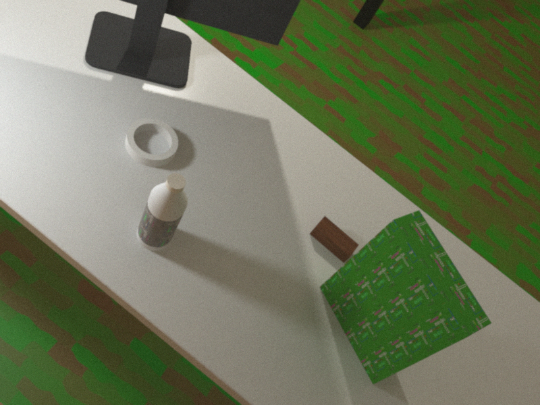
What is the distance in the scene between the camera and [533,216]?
239.5 cm

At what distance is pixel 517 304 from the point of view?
129.2cm

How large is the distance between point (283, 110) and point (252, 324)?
0.534 metres

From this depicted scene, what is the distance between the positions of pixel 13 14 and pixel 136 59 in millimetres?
265

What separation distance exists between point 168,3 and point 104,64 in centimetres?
18.8

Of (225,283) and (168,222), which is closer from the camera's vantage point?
(168,222)

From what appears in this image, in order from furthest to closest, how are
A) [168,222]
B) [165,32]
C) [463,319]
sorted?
[165,32], [168,222], [463,319]

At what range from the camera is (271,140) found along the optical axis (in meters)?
1.280

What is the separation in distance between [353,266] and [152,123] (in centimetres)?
49.2

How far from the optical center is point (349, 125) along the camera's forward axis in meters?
2.280

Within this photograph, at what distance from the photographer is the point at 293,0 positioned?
1.157 meters

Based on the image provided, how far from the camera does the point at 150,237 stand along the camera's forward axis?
1.004m

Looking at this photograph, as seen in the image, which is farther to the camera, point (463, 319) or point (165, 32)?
point (165, 32)

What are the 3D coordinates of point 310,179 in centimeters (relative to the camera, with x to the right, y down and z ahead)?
(8.8, -5.0, 126.2)

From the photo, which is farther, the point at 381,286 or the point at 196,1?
the point at 196,1

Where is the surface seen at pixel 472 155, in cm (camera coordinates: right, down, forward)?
(86.9, -20.1, 245.6)

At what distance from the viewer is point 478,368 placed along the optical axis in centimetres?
116.6

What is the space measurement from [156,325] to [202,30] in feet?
5.111

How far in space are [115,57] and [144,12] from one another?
132 millimetres

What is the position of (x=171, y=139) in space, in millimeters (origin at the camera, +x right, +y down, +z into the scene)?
(-200, -128, 1159)

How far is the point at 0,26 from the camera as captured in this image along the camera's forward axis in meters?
1.176

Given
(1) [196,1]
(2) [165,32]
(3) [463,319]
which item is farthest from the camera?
(2) [165,32]

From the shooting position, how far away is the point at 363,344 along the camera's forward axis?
41.57 inches
